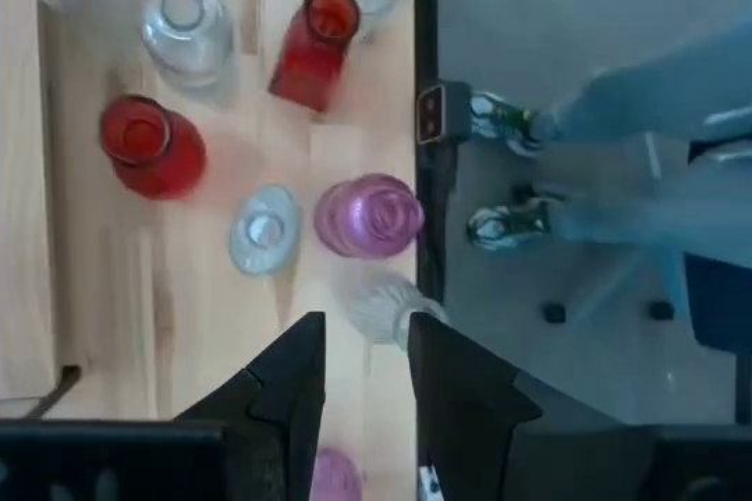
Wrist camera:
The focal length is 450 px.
Q1. The round red vase at (148,144) - right of the hand or not?
A1. nope

Q2. Does the TCP fall short of the pink vase at (368,216) after 0.1 meters along its heading?
A2. yep

Q3. End effector frame, image vertical: up or down toward the round red vase at (148,144)?
A3. up

Q4. How far must the end effector move forward until its tips are level with the round red vase at (148,144)? Measure in m. A rough figure will do.
A4. 0.18

